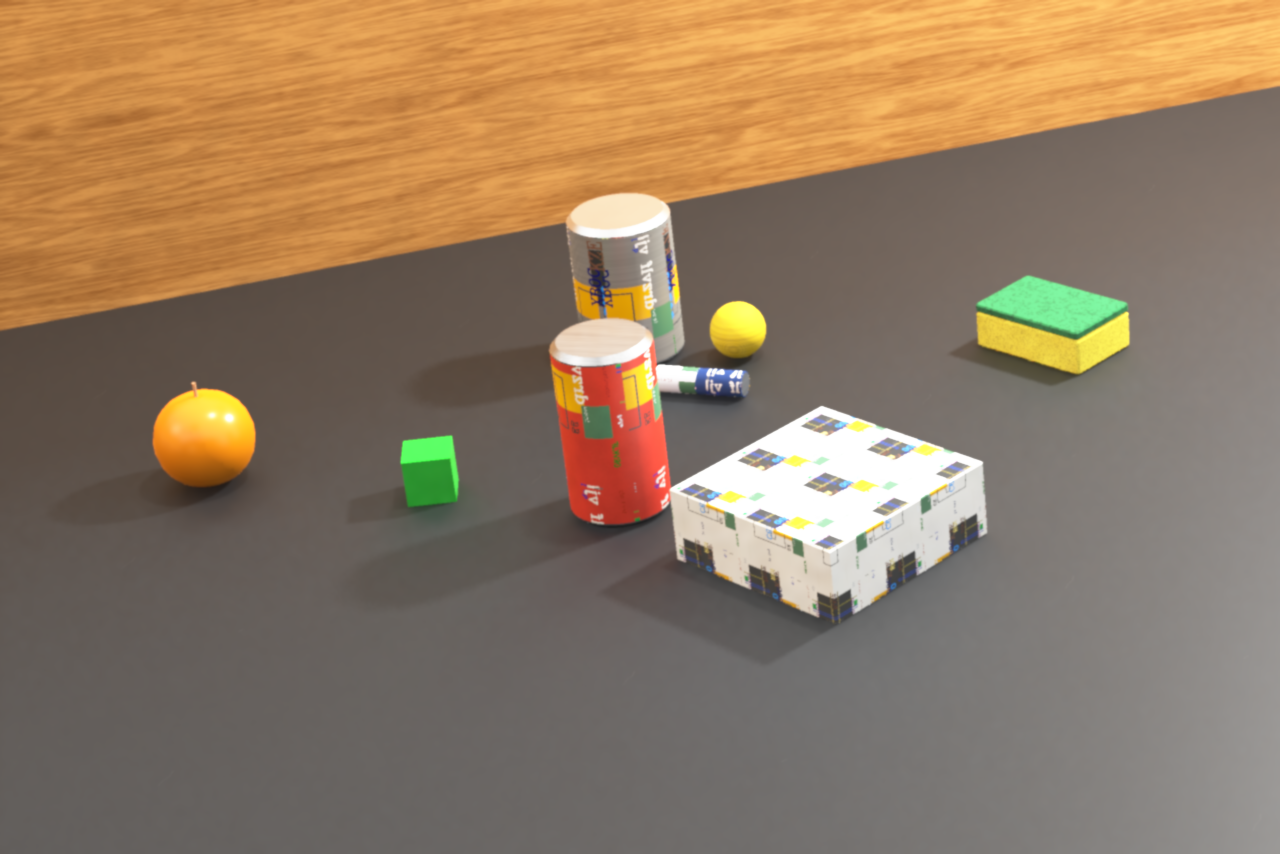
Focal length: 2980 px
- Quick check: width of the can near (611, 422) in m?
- 0.07m
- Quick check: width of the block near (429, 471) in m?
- 0.04m
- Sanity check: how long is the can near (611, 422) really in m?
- 0.13m
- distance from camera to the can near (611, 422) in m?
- 1.88m
